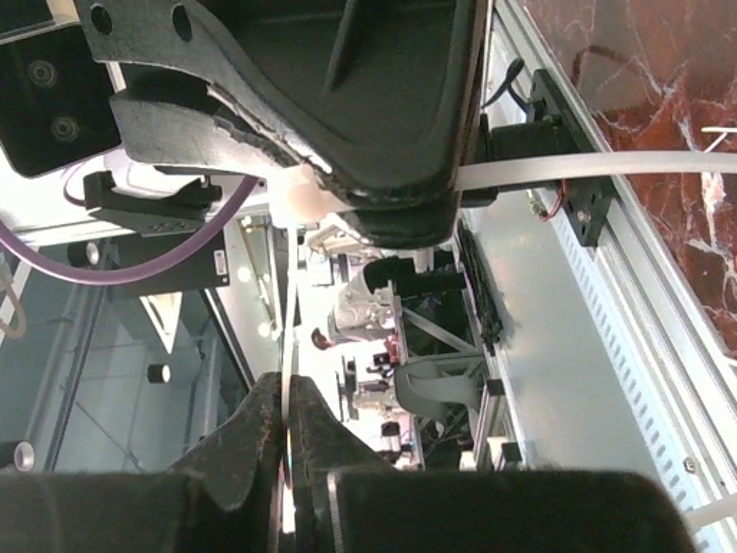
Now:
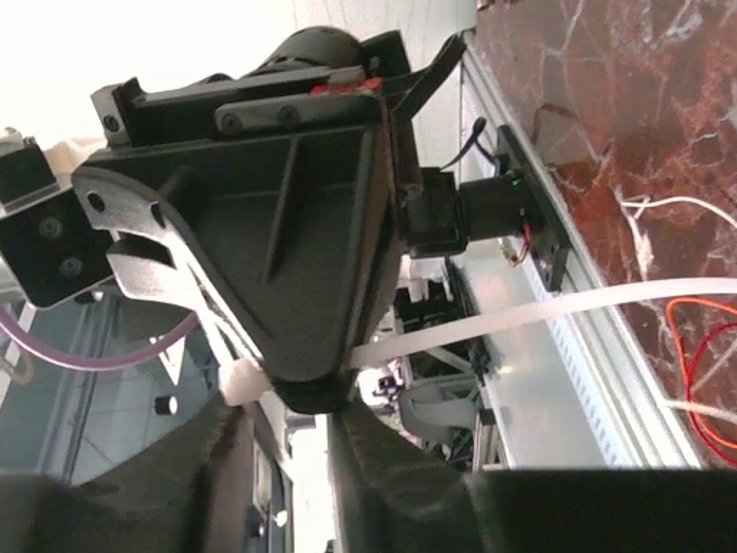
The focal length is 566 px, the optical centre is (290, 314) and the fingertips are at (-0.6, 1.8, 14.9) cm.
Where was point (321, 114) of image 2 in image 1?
out of view
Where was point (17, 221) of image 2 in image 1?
[0, 59]
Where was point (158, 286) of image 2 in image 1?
[175, 143]
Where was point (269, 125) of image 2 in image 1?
out of view
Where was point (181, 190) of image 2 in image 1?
out of view
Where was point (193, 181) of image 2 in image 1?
out of view
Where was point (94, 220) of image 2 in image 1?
[96, 50]
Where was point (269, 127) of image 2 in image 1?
out of view
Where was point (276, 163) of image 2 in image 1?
out of view
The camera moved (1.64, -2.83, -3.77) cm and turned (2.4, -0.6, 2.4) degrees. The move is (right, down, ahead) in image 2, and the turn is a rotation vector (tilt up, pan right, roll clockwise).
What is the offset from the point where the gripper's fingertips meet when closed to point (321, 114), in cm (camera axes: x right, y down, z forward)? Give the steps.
Match in image 1: out of view, so can't triangulate
Estimated depth ≈ 15.5 cm
Right of the camera = (x − centre x) × depth ÷ focal length = (321 − 290) × 15.5 ÷ 566 = 0.8 cm
Down from the camera = (y − centre y) × depth ÷ focal length = (114 − 314) × 15.5 ÷ 566 = -5.5 cm
From the fingertips = (right, down, depth) − fingertips = (0.8, -5.5, 15.5) − (-0.6, 1.8, 14.9) = (1.4, -7.3, 0.6) cm
Between the fingers? no
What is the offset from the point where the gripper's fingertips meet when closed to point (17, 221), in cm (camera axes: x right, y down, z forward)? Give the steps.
Match in image 1: (0, 59)
Lens distortion: small
Without the rotation = (0, 59) rotated by (-2.4, 0.6, -2.4) degrees = (3, 100)
Shift in y = 100 − 221 = -121 px
Pixels from centre = 100 − 314 = -214 px
Depth = (focal length × move down − pixels from centre × move ahead) ÷ shift = (566 × (-2.83) − (-214) × (-3.77)) ÷ (-121) = (-1601.78 − 806.78) ÷ (-121) = -2408.56 ÷ (-121) = 19.9 cm
Right of the camera = (x − centre x) × depth ÷ focal length = (17 − 290) × 19.9 ÷ 566 = -9.6 cm
Down from the camera = (y − centre y) × depth ÷ focal length = (221 − 314) × 19.9 ÷ 566 = -3.3 cm
From the fingertips = (right, down, depth) − fingertips = (-9.6, -3.3, 19.9) − (-0.6, 1.8, 14.9) = (-9.0, -5.1, 5.0) cm
Between the fingers? no
